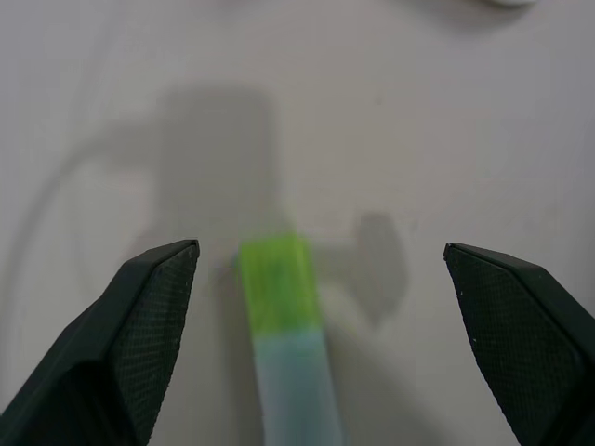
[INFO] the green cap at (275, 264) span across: 24 millimetres
